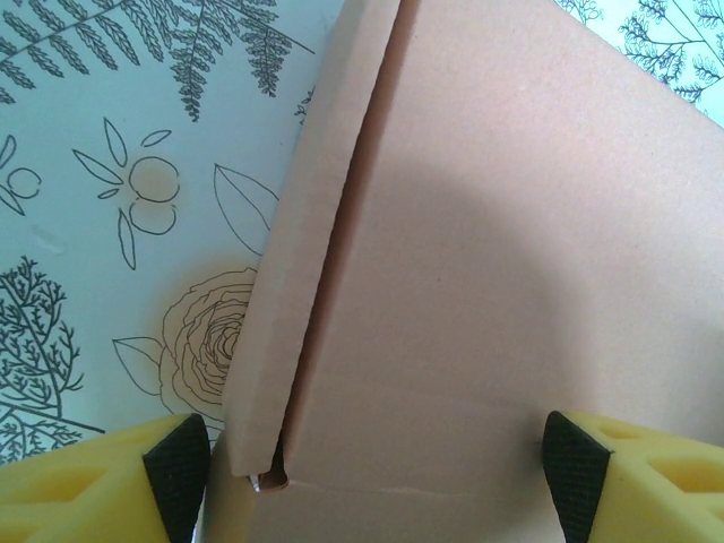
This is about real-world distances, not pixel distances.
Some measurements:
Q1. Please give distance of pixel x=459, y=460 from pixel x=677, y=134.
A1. 3.7 inches

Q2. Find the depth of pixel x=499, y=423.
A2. 3.7 inches

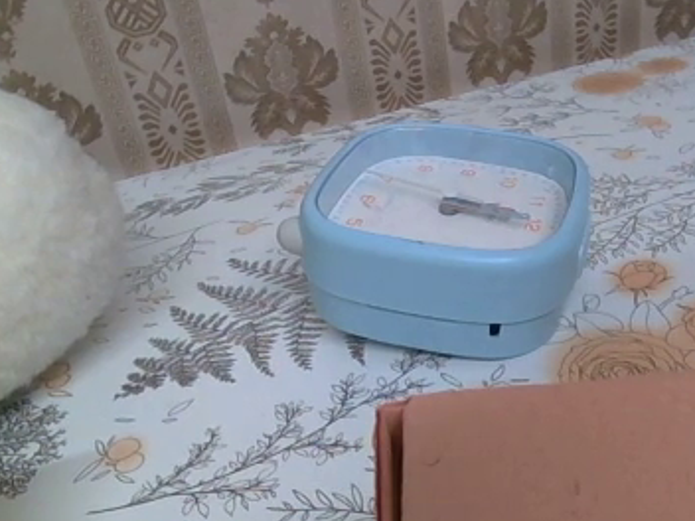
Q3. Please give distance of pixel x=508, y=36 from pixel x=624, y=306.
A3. 11.5 inches

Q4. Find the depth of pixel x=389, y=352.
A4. 10.0 inches

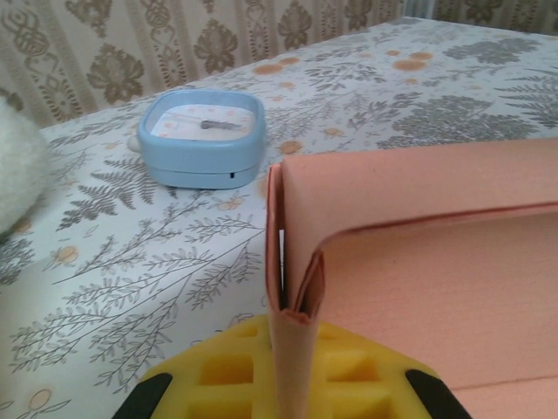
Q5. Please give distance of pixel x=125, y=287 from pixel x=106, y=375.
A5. 2.0 inches

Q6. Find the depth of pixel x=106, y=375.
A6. 6.0 inches

